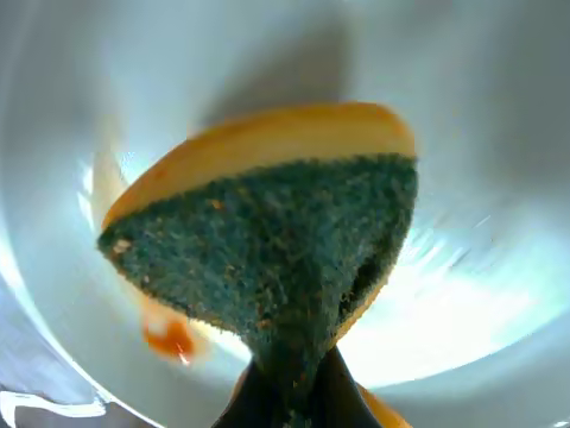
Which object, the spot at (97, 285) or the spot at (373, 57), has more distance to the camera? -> spot at (97, 285)
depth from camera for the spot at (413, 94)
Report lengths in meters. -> 0.098
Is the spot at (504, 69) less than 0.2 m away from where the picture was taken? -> yep
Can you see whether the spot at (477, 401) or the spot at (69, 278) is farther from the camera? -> spot at (477, 401)
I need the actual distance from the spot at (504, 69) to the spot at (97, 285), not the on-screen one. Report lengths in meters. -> 0.138
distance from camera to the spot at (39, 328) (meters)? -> 0.137
